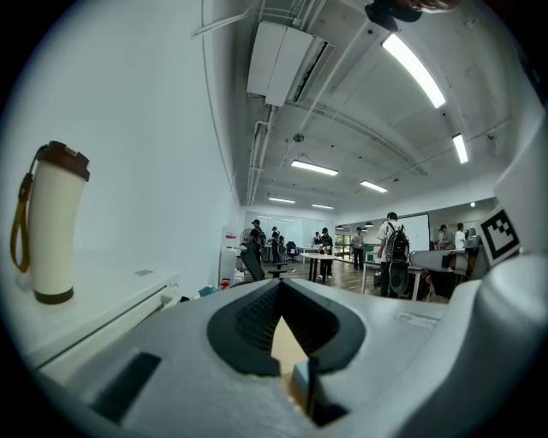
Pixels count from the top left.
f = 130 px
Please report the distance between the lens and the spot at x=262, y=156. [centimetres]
The spot at x=262, y=156 sits about 251.8 centimetres away.
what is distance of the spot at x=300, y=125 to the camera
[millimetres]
About 2541 millimetres.
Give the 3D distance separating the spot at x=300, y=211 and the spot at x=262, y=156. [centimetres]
My estimate is 325.4 centimetres.
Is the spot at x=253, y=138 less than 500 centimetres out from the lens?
Yep
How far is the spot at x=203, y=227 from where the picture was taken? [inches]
It's about 50.7 inches away.
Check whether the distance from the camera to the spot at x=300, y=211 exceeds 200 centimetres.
Yep
